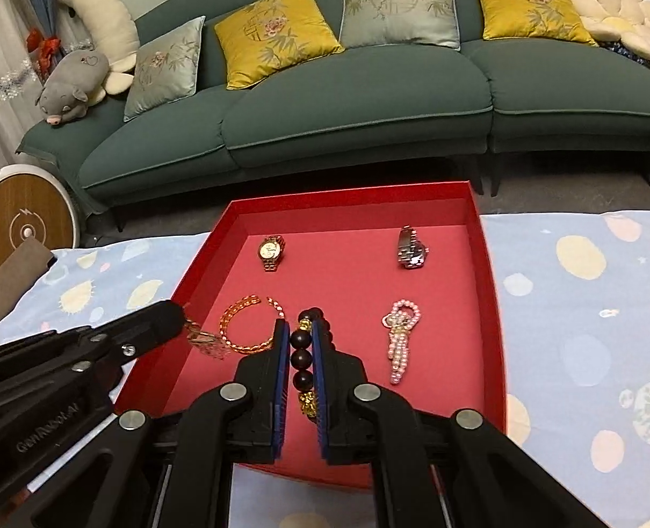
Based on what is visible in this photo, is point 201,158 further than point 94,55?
No

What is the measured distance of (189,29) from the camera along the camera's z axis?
3.340 feet

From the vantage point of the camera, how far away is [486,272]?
0.668 feet

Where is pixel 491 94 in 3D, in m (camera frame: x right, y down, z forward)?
(0.399, -0.385, 0.631)

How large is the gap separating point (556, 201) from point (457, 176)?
1.094ft

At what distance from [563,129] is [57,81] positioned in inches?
66.98

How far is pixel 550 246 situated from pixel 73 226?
1.459m

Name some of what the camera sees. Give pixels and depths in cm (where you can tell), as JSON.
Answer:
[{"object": "blue cloth", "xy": [621, 323]}, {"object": "red tray", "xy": [462, 287], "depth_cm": 24.8}, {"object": "gold bangle", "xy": [245, 323]}, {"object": "dark bead bracelet", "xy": [302, 358]}, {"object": "dark steel watch", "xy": [410, 248], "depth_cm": 27.2}, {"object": "gold-faced watch", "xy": [271, 252], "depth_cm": 30.9}]

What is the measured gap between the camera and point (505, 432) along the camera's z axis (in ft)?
0.418

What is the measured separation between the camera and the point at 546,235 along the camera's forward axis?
0.843 feet

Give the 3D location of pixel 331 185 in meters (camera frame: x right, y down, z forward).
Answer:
(0.023, -0.265, 1.101)

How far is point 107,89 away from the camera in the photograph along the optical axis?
42.79 inches

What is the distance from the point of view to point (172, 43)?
1020 millimetres

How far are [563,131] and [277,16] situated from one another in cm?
98.0

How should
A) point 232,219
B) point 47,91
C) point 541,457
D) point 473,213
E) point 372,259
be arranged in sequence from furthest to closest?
point 47,91 > point 232,219 > point 372,259 > point 473,213 > point 541,457

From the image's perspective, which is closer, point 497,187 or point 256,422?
point 256,422

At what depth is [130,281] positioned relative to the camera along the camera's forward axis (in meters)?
0.357

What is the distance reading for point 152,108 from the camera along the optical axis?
1113mm
